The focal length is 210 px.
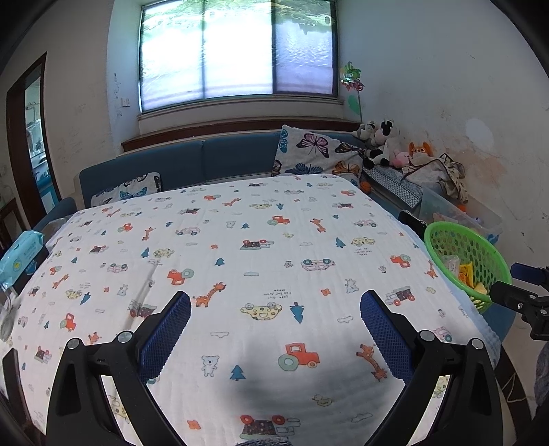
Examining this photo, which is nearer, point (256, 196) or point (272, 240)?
point (272, 240)

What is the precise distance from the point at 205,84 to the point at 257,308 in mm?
2115

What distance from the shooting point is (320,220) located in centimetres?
43.6

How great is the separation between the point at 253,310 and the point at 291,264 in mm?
101

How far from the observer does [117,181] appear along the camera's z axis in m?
1.141

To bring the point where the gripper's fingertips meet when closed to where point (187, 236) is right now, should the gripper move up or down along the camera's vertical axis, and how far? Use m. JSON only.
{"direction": "up", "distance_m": 0.028}

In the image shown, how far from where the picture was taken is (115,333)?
0.665 ft

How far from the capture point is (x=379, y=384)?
16.0 centimetres

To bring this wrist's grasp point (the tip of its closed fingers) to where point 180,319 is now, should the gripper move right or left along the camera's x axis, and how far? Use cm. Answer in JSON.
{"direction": "left", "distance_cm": 4.6}

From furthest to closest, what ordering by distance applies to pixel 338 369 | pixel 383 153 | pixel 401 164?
pixel 383 153 → pixel 401 164 → pixel 338 369

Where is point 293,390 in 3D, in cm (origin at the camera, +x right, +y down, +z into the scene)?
(2.0, 15.6, 16.8)

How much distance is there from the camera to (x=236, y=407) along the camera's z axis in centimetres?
15.2

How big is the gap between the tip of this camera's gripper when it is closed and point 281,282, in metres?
0.168

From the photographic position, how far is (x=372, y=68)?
1.194 m

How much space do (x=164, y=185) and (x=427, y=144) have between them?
1.714m

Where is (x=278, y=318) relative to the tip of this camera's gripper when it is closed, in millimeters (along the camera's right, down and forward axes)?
(6, 69, 113)

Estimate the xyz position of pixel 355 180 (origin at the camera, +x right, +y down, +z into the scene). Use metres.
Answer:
(0.525, -0.336, 1.251)

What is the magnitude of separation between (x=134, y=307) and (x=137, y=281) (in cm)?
5.8

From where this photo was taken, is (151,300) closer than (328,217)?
Yes

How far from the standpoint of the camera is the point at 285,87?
174.4 cm

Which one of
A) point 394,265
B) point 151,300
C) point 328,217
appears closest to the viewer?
point 151,300

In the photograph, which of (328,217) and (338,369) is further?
(328,217)

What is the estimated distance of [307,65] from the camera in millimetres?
1625

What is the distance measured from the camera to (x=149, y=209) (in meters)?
0.496

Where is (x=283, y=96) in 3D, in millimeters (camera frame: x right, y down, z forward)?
(94, -1319, 1727)

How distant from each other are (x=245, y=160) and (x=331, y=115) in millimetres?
1224

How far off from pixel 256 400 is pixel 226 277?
182 millimetres
